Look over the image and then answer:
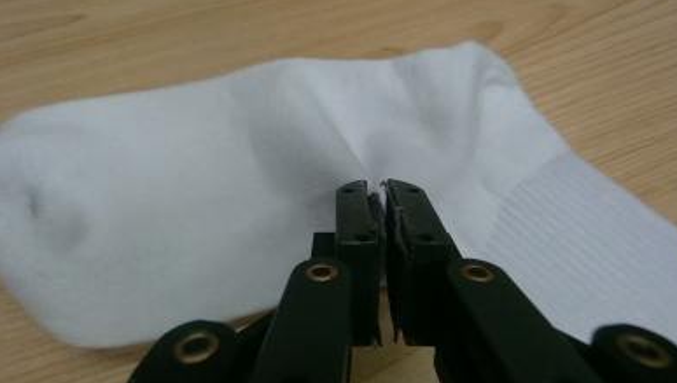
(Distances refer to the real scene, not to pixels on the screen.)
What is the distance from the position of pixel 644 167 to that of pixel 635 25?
0.078 metres

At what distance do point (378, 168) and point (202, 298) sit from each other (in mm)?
62

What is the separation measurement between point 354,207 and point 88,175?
70 millimetres

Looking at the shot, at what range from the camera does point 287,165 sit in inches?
4.36

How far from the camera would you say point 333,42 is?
0.156 meters

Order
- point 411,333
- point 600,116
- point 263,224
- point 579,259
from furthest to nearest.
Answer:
point 600,116, point 579,259, point 263,224, point 411,333

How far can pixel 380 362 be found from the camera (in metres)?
0.105

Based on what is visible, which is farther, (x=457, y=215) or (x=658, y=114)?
(x=658, y=114)

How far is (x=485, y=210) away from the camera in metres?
0.109

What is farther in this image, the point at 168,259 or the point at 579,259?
the point at 579,259

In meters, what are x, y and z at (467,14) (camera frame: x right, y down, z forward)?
(0.058, -0.079, 0.168)

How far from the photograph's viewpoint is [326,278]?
0.069 meters

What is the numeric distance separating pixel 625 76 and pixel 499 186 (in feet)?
0.314

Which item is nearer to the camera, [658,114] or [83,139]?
[83,139]

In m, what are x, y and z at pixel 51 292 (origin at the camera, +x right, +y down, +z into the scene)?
(-0.075, 0.026, 0.098)

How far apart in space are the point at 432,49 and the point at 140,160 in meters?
0.113

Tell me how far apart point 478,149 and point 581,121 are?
55 mm

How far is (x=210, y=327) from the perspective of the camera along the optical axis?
61 millimetres

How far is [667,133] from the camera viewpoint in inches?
5.73

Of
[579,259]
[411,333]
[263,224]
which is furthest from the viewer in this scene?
[579,259]

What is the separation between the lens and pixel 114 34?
0.152 meters

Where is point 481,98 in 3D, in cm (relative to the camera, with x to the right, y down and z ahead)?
(5.3, -3.4, 13.9)

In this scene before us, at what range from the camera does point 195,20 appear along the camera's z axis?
15.8 cm
